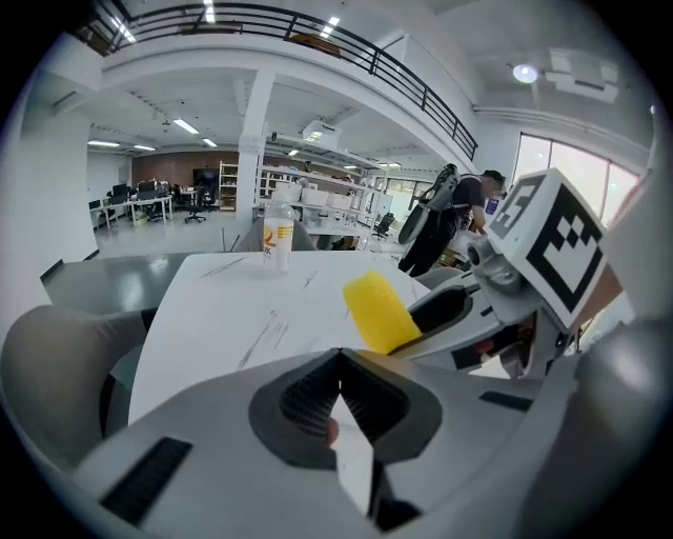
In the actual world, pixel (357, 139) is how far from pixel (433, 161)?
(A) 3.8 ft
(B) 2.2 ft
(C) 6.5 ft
C
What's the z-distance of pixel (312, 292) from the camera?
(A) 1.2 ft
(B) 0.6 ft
A
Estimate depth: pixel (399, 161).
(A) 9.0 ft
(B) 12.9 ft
B
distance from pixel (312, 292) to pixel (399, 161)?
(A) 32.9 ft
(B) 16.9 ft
B
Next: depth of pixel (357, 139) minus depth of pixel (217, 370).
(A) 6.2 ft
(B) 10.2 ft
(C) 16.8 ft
B
